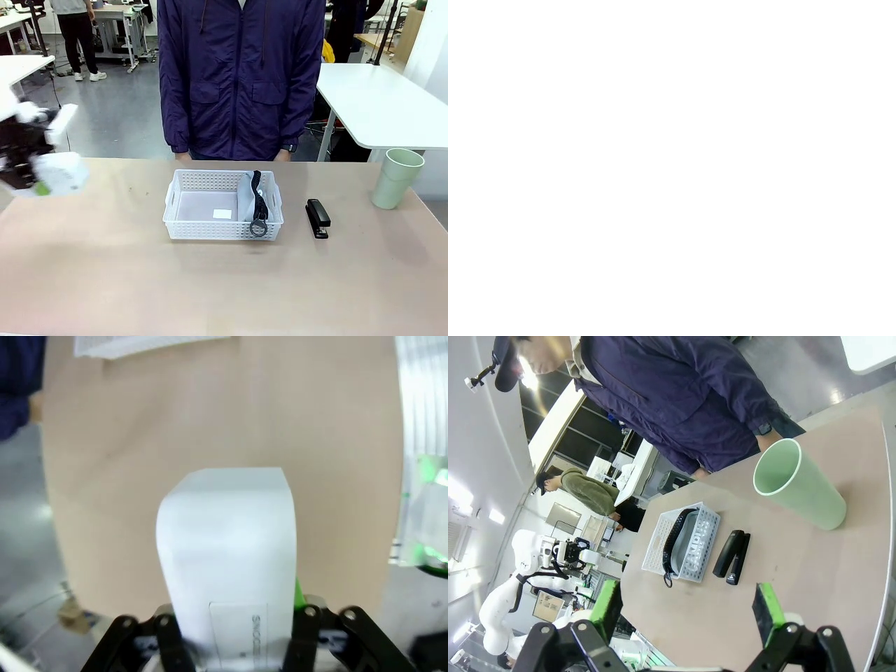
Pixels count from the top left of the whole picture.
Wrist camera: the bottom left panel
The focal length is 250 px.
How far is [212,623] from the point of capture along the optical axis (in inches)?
3.60

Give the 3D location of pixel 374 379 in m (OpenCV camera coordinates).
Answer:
(0.203, -0.172, 0.268)

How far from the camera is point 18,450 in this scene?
1.457 m

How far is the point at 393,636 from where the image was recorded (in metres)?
1.233

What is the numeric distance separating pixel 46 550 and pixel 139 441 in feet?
6.104

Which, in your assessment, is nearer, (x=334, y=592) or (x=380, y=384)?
(x=380, y=384)

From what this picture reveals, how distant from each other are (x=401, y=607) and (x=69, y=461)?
169.5cm

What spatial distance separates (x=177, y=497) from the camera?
0.085 metres

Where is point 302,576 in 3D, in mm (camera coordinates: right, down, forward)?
(119, 103, 363)

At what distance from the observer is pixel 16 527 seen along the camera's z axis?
1.664 meters

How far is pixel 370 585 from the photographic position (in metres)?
0.346

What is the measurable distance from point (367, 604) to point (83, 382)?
604mm

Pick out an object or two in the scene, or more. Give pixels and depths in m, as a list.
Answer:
- white box (228, 553): 0.080 m

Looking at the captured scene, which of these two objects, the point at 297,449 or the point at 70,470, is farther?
the point at 70,470

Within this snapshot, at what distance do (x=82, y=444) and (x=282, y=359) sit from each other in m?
0.337

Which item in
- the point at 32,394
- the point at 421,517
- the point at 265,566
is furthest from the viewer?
the point at 32,394

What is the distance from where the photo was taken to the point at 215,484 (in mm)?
93

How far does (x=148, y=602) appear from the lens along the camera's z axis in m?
0.435
